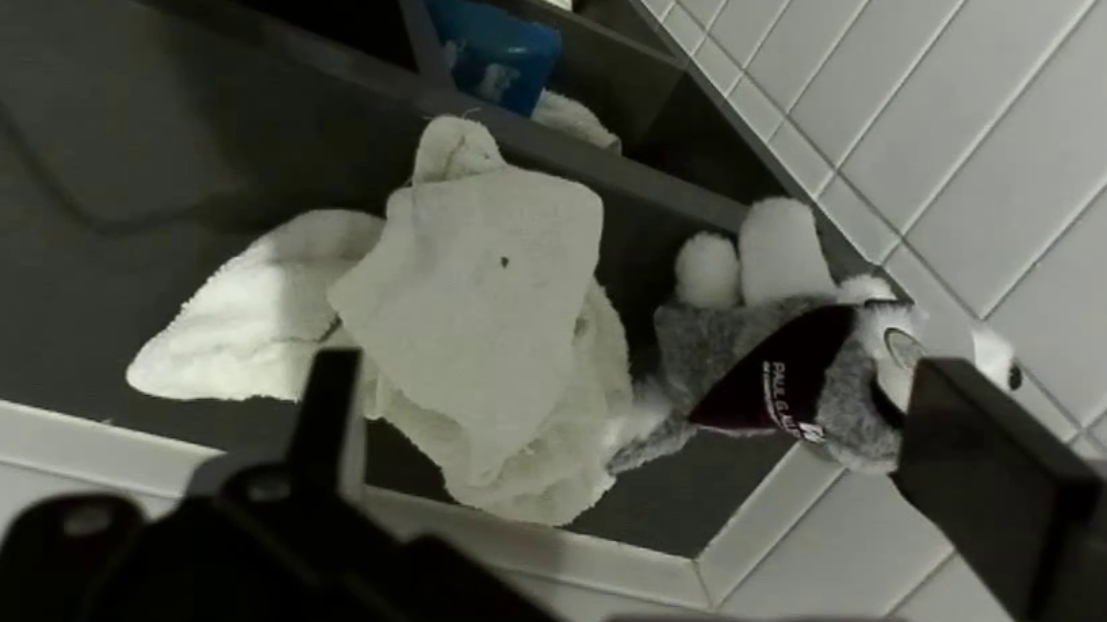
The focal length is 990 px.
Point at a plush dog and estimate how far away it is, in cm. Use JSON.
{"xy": [793, 350], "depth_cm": 42.0}
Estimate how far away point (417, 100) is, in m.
0.413
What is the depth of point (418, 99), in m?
0.417
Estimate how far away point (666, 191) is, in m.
0.472
